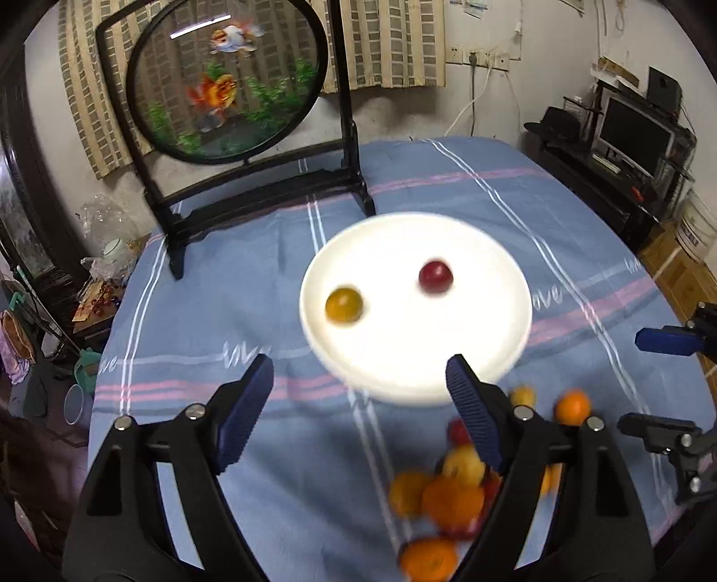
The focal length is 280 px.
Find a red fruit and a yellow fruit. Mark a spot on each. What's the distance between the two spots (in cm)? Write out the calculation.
Red fruit: at (434, 277), depth ≈ 28.9 cm
Yellow fruit: at (343, 304), depth ≈ 27.9 cm
Difference across the image ≈ 10.2 cm
Depth difference = 28.9 − 27.9 = 1.0 cm
Straight-line distance = √(difference across the image² + depth difference²) = √(10.2² + 1.0²) = 10.2 cm
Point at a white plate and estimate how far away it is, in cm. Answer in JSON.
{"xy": [493, 358], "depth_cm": 24.5}
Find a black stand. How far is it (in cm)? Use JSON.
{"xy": [232, 90], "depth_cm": 28.7}
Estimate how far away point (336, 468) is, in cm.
20.4
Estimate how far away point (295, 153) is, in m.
0.393
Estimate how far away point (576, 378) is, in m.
0.221
